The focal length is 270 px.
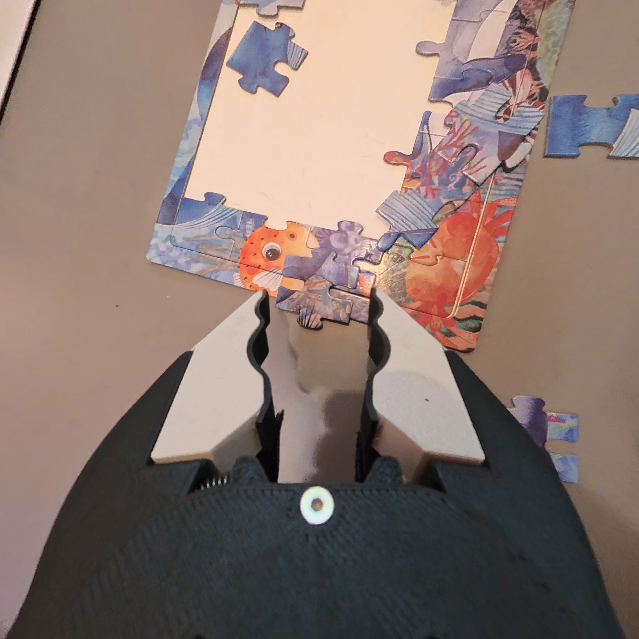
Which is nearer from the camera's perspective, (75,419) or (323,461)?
(323,461)

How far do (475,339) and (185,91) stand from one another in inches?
9.91

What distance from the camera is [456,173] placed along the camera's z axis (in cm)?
15.5

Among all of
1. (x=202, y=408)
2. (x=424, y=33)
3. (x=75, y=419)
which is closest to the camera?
(x=202, y=408)

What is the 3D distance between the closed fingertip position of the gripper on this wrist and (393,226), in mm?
59

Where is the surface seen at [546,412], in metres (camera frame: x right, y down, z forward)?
(0.120, 0.049, 0.141)

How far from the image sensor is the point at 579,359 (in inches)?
5.52

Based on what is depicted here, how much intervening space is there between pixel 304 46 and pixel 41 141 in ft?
0.692

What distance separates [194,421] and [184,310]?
130 mm

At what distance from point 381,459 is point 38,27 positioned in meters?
0.386

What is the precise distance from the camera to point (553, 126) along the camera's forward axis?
148 mm

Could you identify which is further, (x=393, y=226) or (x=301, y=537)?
(x=393, y=226)

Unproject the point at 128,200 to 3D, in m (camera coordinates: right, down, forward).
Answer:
(-0.136, -0.085, 0.191)

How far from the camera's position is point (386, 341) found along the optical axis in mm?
96

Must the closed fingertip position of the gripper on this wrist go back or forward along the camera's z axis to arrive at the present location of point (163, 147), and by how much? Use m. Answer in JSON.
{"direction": "forward", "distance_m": 0.037}

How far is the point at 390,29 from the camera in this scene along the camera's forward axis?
166 millimetres

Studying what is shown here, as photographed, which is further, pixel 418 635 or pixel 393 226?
pixel 393 226

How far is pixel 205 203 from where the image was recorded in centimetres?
18.1

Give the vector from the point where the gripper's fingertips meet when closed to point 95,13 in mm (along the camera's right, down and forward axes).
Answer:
(-171, -218, 53)

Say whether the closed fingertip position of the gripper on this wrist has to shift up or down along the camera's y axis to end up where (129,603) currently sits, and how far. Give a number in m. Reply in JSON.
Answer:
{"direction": "down", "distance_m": 0.057}

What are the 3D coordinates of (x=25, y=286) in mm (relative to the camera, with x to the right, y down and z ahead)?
(-221, -25, 201)

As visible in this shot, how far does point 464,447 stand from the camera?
6.3 cm

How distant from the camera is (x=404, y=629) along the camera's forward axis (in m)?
0.037

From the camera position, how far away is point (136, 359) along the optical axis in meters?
0.183

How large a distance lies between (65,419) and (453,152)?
0.309 metres

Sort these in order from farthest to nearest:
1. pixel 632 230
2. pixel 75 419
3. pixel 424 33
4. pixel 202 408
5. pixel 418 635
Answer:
pixel 75 419
pixel 424 33
pixel 632 230
pixel 202 408
pixel 418 635

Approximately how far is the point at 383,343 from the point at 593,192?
6.00 inches
